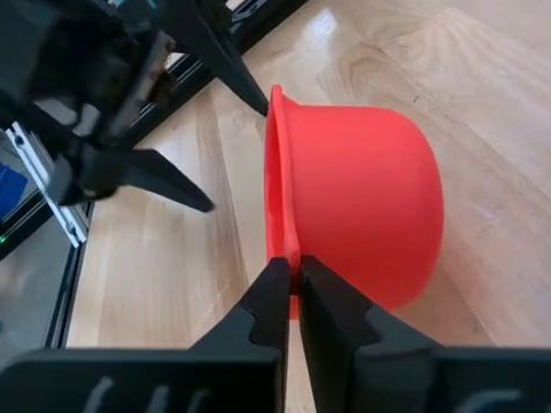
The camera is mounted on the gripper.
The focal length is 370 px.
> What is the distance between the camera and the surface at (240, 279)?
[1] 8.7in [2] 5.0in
[1] 8.7in
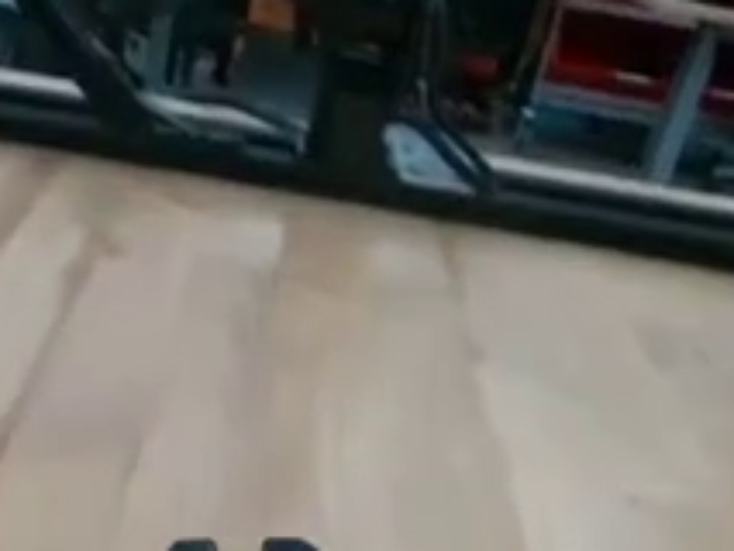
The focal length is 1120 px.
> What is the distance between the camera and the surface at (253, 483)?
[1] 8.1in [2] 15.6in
[2] 15.6in
